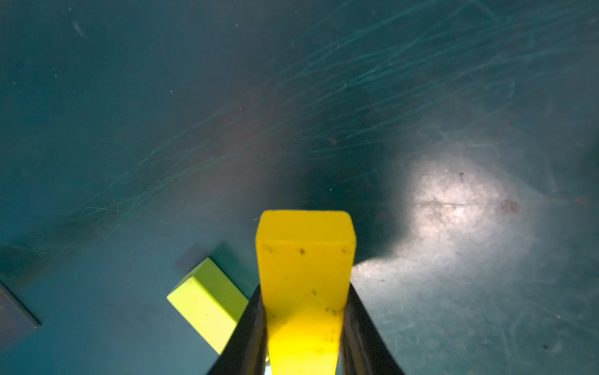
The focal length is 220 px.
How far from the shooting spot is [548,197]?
2.87 inches

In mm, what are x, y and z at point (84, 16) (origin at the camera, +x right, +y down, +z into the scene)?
(-95, -70, 92)

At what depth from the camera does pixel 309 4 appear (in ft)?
0.230

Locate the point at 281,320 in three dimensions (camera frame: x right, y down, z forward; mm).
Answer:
(-7, 45, 82)

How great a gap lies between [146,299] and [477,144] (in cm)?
20.4

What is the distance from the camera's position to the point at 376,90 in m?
0.074

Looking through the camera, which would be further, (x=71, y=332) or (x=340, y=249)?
(x=71, y=332)

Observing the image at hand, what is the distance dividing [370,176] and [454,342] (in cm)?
8.4

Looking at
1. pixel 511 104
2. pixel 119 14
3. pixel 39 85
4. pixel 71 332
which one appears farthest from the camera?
pixel 71 332

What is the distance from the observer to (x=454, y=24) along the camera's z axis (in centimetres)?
6.3

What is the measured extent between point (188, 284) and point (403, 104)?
124 millimetres

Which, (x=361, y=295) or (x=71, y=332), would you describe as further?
(x=71, y=332)

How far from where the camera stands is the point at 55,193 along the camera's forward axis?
14.0 cm

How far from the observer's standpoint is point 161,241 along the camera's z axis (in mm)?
130

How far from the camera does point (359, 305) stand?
84 millimetres

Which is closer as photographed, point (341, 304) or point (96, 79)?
point (341, 304)

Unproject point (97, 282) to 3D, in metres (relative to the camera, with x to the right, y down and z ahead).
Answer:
(-0.151, 0.066, 0.164)

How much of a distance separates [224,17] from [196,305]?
0.126 metres

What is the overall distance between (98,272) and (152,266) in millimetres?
56

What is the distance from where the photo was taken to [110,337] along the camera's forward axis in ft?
0.619

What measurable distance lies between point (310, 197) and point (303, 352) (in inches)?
2.29

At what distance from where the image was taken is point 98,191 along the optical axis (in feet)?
0.423

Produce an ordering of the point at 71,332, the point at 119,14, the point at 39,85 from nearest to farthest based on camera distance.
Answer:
1. the point at 119,14
2. the point at 39,85
3. the point at 71,332
